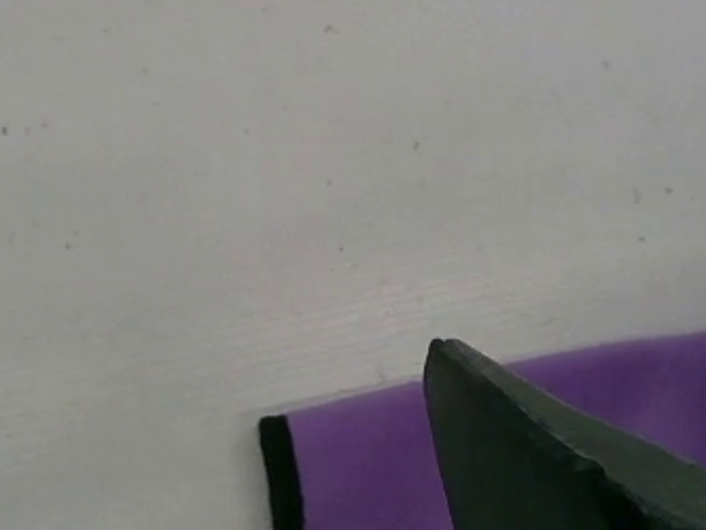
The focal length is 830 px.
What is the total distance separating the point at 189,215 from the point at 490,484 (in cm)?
26.2

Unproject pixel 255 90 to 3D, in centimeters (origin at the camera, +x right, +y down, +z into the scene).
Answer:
(-4.6, -8.1, 37.7)

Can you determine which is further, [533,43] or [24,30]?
[533,43]

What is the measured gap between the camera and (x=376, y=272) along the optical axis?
36.5 cm

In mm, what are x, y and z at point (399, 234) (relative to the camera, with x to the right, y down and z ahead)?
(19, -14, 371)

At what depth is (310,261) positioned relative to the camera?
362mm

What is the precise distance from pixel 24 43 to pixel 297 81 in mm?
130

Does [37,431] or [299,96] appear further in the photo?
[299,96]

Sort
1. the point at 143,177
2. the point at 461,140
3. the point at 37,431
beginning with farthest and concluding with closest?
the point at 461,140, the point at 143,177, the point at 37,431

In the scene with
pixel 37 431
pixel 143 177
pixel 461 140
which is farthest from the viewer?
pixel 461 140

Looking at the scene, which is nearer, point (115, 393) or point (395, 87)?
point (115, 393)

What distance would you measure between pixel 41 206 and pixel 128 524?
140 millimetres

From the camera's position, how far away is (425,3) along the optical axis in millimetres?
400

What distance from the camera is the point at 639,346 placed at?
37.3 centimetres

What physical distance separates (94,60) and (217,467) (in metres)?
0.192

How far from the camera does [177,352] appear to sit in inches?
13.57

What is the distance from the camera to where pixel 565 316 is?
0.372m

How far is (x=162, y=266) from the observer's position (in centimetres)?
35.2

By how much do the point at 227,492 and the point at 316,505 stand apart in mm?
36

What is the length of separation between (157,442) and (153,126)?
140 millimetres

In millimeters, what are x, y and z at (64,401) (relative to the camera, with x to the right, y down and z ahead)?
(-120, 57, 333)

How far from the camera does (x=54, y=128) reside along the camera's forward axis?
14.15 inches

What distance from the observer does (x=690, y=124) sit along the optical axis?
0.403m
